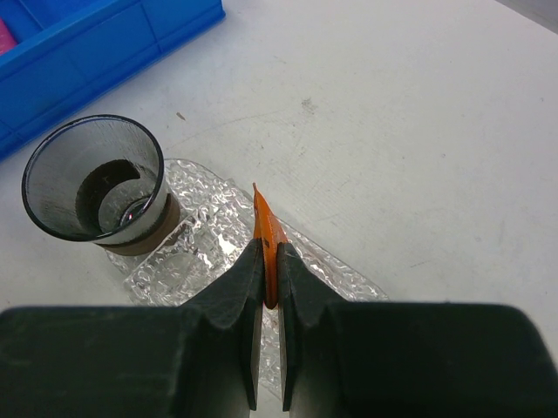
Is the spot at pixel (300, 32) in front of the spot at pixel (554, 189), as seen from the camera? Write 1 for yes and 0 for no.
=> 0
Is the spot at pixel (49, 215) in front of the spot at pixel (108, 61), as seen from the camera? Write 1 for yes and 0 for no.
=> 1
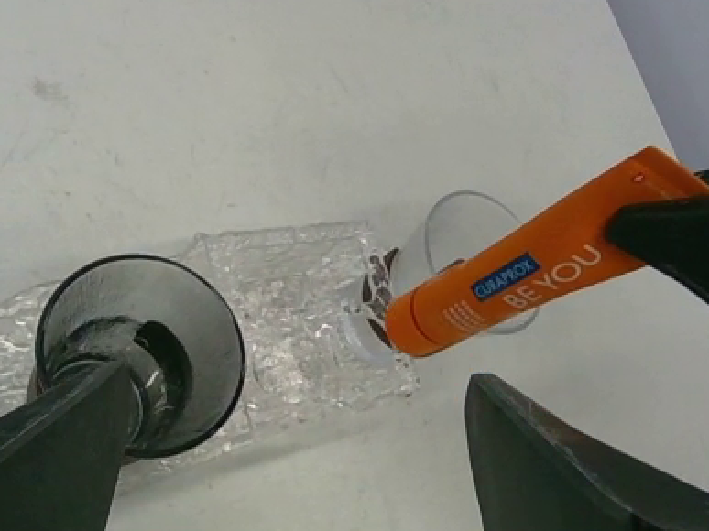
Is the spot at pixel (528, 226) in front of the spot at pixel (381, 130), as seen from the camera? Write 1 for yes and 0 for no.
=> 1
Is the spot at pixel (125, 101) in front of the spot at pixel (196, 487), as seen from the camera? Write 1 for yes and 0 for no.
=> 0
